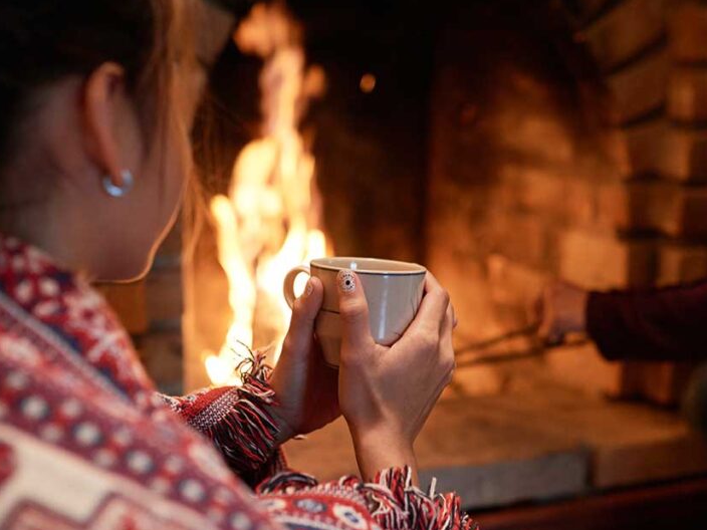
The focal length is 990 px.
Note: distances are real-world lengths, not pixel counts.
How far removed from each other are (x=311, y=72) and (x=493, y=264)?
56 centimetres

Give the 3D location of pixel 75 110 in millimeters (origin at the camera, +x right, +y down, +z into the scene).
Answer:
(-162, -90, 587)

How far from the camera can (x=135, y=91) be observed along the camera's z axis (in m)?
0.61

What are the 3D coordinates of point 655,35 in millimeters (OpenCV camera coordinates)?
(488, -372, 1578)

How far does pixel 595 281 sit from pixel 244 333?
2.11 ft

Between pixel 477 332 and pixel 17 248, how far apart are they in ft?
5.34

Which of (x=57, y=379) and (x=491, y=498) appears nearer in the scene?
(x=57, y=379)

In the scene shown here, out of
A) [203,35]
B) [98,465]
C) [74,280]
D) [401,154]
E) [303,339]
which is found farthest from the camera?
[401,154]

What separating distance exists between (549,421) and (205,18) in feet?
2.89

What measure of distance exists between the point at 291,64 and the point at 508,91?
442 mm

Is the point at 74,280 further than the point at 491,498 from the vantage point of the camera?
No

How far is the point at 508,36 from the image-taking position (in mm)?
1855

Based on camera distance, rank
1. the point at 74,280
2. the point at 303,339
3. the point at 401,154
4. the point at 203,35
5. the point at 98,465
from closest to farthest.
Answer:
the point at 98,465 < the point at 74,280 < the point at 303,339 < the point at 203,35 < the point at 401,154

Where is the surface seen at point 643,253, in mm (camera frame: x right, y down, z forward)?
(503, -20, 1691)

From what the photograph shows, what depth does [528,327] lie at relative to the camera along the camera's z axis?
1919mm

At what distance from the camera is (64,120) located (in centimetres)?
59

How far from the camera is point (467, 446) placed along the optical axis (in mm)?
1601

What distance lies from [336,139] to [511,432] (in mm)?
684

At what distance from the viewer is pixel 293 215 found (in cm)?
180

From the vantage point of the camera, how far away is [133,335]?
1.47 meters

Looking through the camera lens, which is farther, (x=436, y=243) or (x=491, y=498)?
(x=436, y=243)

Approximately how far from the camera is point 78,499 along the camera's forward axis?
48 centimetres

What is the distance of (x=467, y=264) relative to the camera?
6.97ft
